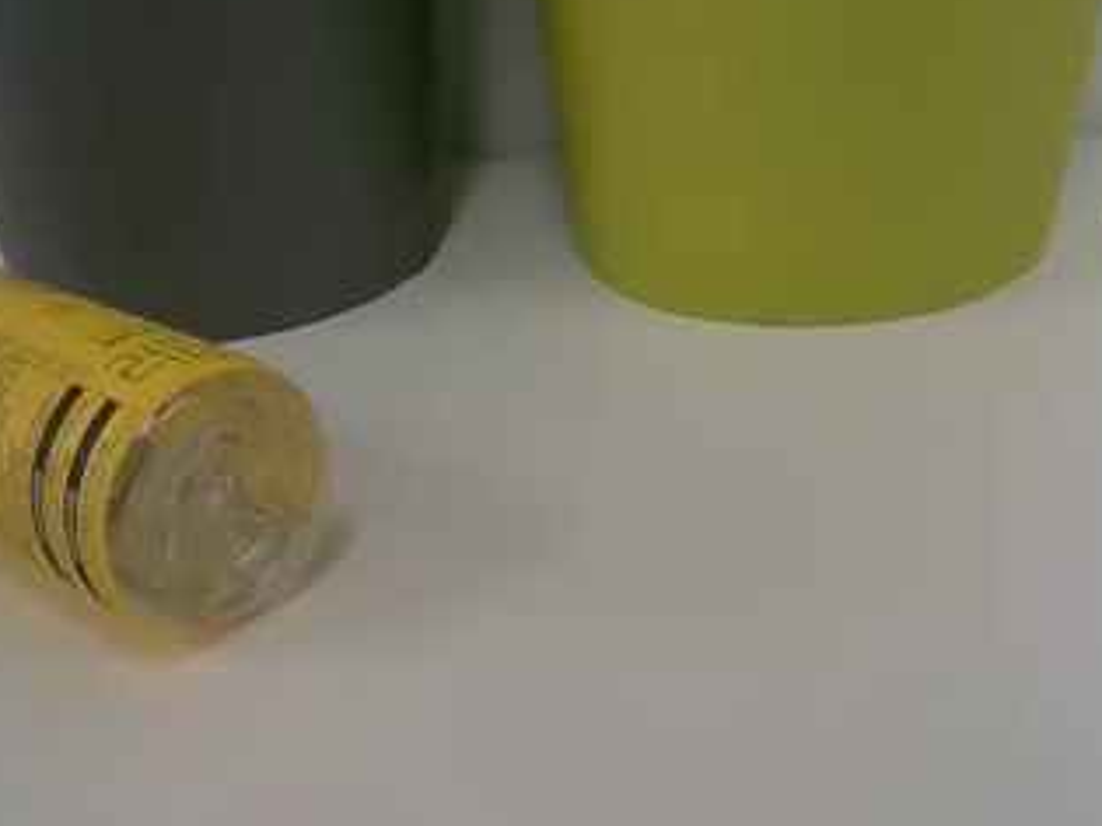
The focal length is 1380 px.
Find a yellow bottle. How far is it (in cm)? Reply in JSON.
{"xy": [127, 463], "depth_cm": 27.7}
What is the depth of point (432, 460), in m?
0.375
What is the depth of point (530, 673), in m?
0.295
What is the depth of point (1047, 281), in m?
0.425
